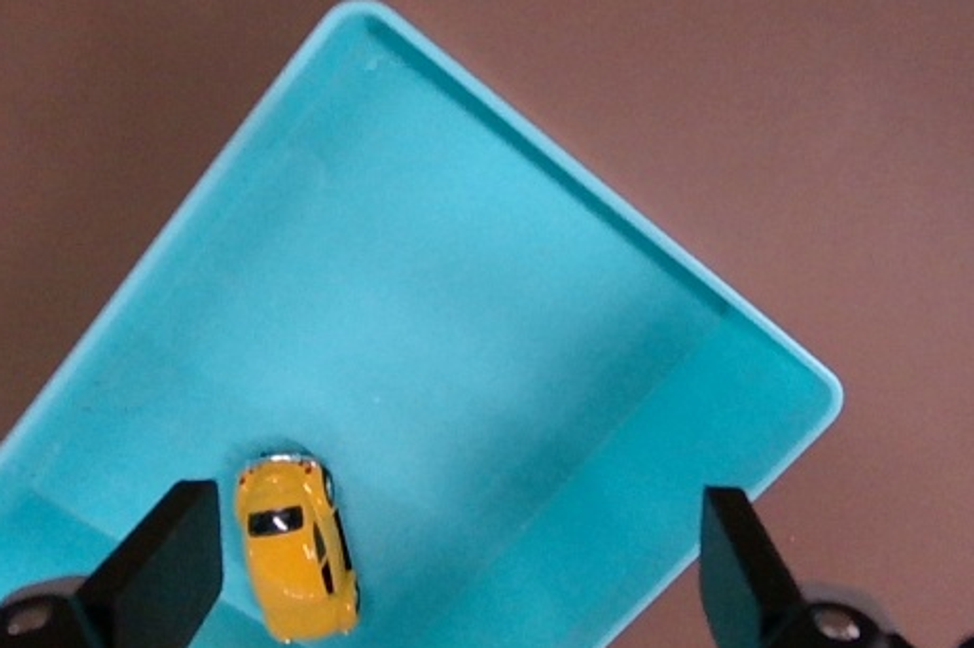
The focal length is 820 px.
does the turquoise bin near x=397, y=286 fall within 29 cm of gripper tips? Yes.
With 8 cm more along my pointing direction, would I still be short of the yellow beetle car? Yes.
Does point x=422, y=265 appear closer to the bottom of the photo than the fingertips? No.
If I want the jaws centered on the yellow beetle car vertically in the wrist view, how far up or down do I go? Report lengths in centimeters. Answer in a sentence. In the end effector's frame, the yellow beetle car's up/down displacement from the approach line is 12.7 cm down.
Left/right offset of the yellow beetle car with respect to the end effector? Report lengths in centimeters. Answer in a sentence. Measured sideways from the fingers, the position of the yellow beetle car is 9.2 cm to the left.
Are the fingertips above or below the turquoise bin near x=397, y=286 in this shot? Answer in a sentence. The fingertips appear below the turquoise bin near x=397, y=286 in the shot.
